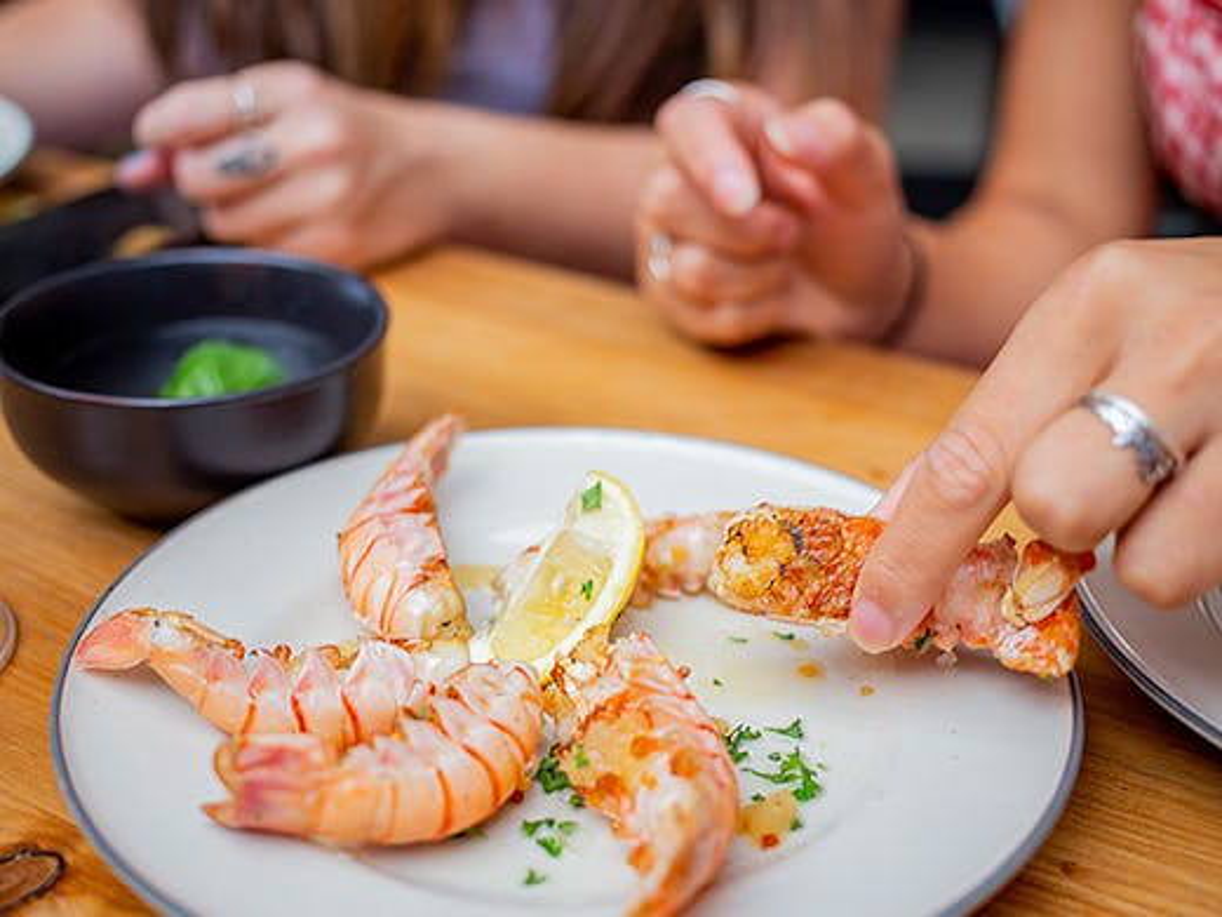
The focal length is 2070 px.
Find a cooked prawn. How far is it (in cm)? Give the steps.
Position in the image: (967, 607)
Edge pixels: (675, 523), (1075, 617)
Apparent size = sqrt((1075 - 675)**2 + (617 - 523)**2) = 411 px
Actual size ~ 9.1 cm
Distance from the camera = focal length * actual size / apparent size = 2070 * 9.1 / 411 = 45.8 cm
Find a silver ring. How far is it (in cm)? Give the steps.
Position in the image: (1133, 436)
Edge pixels: (1091, 391), (1171, 473)
Apparent size = sqrt((1171 - 1091)**2 + (473 - 391)**2) = 115 px
Actual size ~ 2.3 cm
Distance from the camera = focal length * actual size / apparent size = 2070 * 2.3 / 115 = 41.4 cm
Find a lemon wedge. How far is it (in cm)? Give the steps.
Position in the image: (569, 579)
Edge pixels: (511, 659), (630, 492)
Apparent size = sqrt((630 - 511)**2 + (659 - 492)**2) = 205 px
Actual size ~ 4.9 cm
Distance from the camera = focal length * actual size / apparent size = 2070 * 4.9 / 205 = 49.5 cm
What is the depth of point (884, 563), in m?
0.446
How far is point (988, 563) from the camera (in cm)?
45.8
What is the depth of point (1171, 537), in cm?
42.5
